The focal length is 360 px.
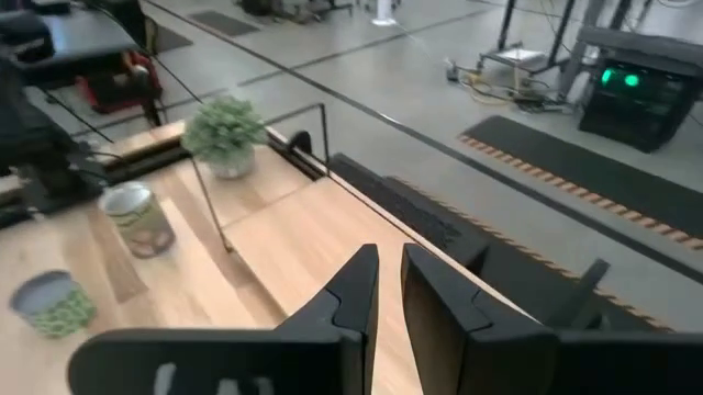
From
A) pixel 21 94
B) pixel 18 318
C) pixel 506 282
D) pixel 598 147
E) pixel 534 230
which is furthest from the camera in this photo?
pixel 598 147

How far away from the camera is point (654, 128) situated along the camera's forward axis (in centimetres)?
206.0

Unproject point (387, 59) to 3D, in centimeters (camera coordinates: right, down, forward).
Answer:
(30.8, -134.6, 342.5)

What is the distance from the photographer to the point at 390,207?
1.024 m

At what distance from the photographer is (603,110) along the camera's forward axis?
7.237 ft

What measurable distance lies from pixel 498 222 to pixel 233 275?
4.693ft

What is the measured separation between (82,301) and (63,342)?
5.2cm

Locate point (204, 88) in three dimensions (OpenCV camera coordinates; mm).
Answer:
(-1274, -949, 3023)

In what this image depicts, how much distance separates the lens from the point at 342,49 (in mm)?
3672

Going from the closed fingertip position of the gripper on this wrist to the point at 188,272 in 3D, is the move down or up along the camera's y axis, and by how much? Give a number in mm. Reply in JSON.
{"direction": "down", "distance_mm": 90}

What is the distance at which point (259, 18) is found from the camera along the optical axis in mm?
4648

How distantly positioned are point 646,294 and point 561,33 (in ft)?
7.060

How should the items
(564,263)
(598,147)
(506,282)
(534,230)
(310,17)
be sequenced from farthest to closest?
1. (310,17)
2. (598,147)
3. (534,230)
4. (564,263)
5. (506,282)

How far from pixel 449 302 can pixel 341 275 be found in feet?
0.083

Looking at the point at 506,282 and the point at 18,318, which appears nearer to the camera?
the point at 18,318

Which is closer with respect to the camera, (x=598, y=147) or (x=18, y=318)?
(x=18, y=318)

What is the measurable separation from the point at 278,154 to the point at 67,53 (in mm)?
670

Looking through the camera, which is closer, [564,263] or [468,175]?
[564,263]

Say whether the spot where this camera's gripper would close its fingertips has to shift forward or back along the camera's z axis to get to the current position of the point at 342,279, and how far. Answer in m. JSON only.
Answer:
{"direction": "back", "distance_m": 0.029}

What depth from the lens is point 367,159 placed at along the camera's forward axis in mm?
2120

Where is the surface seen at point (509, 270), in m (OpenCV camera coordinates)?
(0.506, 0.231, 1.172)

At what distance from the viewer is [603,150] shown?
213.3cm

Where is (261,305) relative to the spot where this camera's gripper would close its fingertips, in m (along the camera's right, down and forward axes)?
(-0.137, 0.125, 0.375)

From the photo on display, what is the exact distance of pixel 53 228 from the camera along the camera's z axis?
61.1 centimetres

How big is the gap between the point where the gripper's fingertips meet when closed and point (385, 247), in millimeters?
393

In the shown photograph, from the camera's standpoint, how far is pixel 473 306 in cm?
6.8

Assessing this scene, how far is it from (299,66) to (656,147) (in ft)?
9.122
